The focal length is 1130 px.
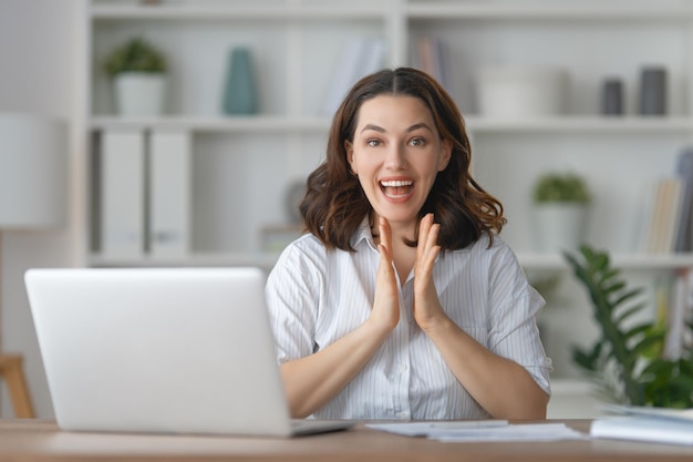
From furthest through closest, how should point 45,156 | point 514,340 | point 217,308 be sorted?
point 45,156 → point 514,340 → point 217,308

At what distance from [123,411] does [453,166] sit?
955 mm

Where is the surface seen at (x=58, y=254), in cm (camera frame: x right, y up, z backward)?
(-104, -8, -406)

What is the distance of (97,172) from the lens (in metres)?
4.12

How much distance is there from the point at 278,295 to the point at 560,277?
234 cm

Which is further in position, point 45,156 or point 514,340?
point 45,156

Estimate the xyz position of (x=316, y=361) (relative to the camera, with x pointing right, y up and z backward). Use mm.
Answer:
(-51, -220, -1900)

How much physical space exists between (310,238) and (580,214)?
215cm

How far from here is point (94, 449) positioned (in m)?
1.31

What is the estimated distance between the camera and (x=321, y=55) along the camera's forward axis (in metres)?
4.19

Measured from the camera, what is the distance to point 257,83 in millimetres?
4180

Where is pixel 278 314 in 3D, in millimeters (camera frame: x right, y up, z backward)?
(-123, -150, -2039)

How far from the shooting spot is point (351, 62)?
4051mm

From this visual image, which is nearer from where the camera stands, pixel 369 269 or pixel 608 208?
pixel 369 269

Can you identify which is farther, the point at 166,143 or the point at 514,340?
the point at 166,143

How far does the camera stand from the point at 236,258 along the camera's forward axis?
13.2ft

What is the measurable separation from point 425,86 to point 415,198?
21 cm

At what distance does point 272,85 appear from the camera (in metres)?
4.20

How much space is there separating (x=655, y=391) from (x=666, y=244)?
0.98m

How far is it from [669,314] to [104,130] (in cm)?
214

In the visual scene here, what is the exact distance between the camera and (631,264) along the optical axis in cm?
405

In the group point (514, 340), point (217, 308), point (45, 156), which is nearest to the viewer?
point (217, 308)

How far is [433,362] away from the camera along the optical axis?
1986 mm
